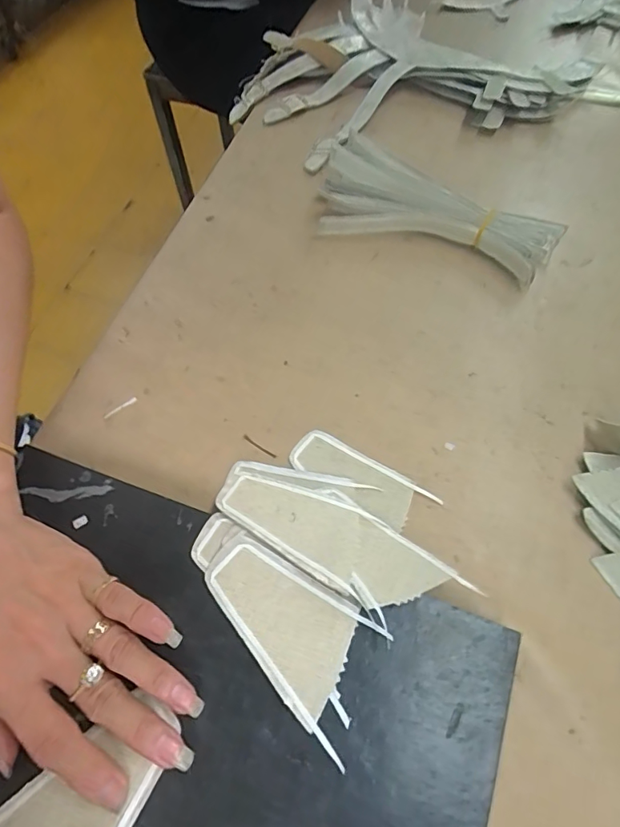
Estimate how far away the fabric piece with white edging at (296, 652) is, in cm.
24.0
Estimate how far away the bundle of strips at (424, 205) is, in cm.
39.8
